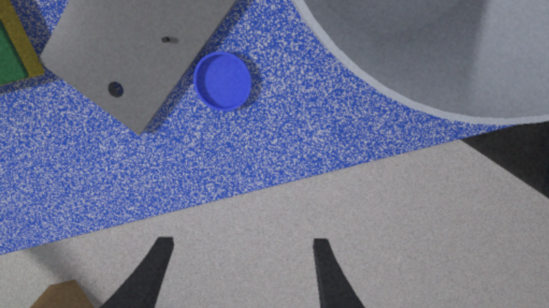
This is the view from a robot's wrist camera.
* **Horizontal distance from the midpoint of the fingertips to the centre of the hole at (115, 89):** 14.6 centimetres
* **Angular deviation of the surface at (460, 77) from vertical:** 6°
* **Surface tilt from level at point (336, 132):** 0°
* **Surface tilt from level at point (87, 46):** 0°
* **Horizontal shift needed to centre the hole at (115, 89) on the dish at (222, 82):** 10.2 centimetres
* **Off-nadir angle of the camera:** 20°
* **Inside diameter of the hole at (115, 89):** 1.5 centimetres
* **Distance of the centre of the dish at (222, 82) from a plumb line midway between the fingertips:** 4.9 centimetres
